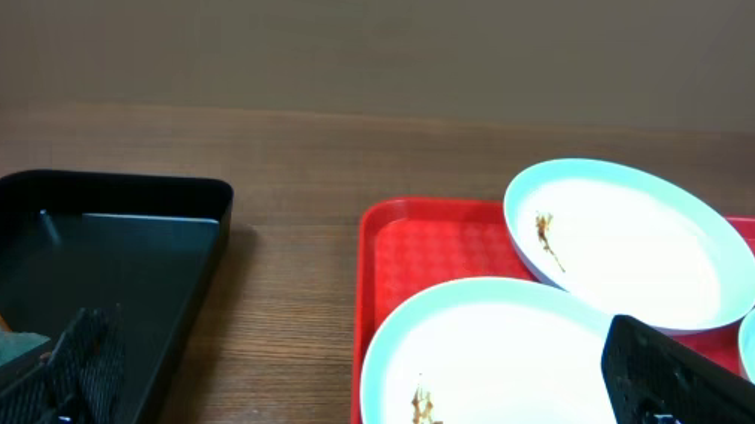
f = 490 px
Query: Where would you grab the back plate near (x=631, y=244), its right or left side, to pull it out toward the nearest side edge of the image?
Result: right
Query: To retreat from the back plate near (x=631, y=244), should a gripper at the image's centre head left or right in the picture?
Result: left
